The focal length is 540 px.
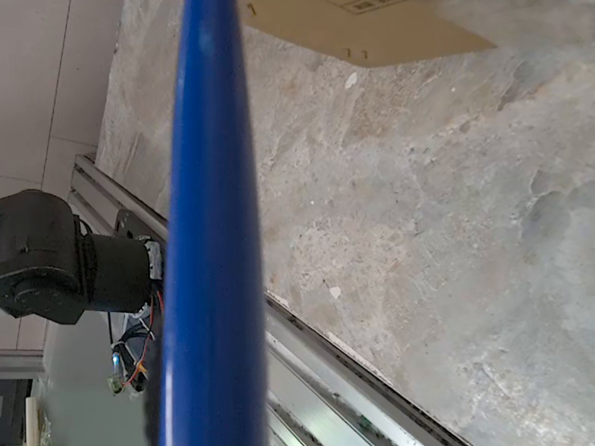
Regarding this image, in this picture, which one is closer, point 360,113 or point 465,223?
point 465,223

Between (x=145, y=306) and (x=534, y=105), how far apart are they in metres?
0.33

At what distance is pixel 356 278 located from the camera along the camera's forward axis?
302mm

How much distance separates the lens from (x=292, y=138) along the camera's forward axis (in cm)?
35.8

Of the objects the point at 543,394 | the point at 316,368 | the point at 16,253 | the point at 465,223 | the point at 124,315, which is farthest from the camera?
the point at 124,315

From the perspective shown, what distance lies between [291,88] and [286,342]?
153 millimetres

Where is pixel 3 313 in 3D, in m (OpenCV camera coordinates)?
(-0.226, 0.064, 0.378)

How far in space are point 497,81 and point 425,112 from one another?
35 mm

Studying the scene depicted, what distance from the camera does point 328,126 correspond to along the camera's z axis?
335 millimetres

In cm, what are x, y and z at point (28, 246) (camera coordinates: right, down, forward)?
(-19.6, 1.6, 36.5)

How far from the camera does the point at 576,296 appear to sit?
219mm

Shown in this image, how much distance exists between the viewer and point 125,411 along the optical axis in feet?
1.64

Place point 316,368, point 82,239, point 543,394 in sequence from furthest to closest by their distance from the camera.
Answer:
point 82,239, point 316,368, point 543,394

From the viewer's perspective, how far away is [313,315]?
0.32 m

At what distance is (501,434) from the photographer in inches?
9.05

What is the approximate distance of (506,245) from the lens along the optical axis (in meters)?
0.24

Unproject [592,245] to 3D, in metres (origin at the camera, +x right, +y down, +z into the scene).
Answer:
(0.102, 0.010, 0.218)

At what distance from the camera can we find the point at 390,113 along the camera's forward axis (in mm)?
299

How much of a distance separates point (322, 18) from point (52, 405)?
2.121 ft

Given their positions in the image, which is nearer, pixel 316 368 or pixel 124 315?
pixel 316 368

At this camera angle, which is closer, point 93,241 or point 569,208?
point 569,208

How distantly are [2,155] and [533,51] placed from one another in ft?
2.06
